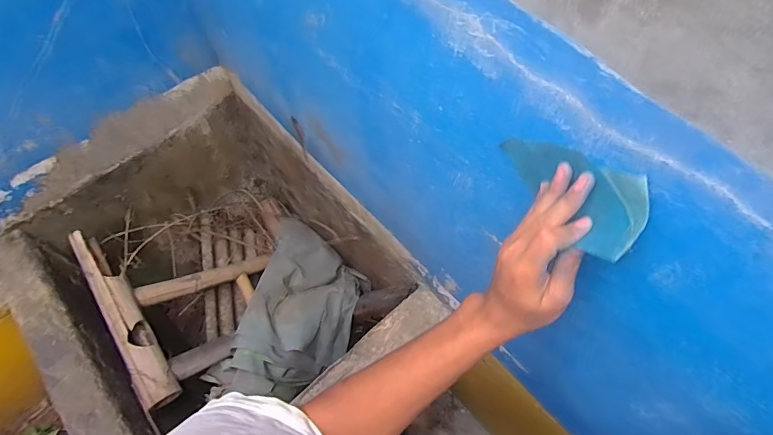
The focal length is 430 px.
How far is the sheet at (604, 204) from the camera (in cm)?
34.7
